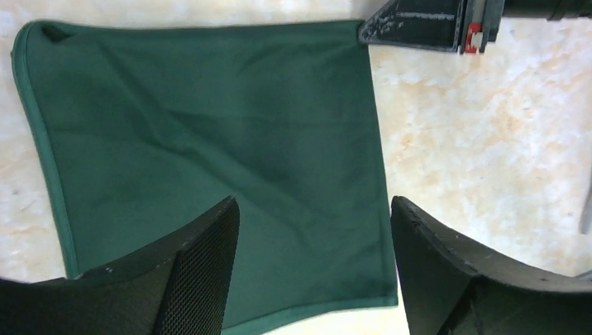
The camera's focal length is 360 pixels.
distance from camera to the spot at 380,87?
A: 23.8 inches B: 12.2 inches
B
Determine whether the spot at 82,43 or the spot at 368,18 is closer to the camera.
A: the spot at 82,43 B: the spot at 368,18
A
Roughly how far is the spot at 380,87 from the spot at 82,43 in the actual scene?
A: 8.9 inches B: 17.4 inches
A
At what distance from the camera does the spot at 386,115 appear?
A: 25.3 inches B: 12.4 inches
B
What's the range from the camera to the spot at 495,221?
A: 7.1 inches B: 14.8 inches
B
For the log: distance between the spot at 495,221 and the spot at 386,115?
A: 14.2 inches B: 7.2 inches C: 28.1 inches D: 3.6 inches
B
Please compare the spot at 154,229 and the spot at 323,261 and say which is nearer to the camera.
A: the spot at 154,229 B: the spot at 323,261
A
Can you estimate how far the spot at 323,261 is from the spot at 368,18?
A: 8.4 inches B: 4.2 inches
A
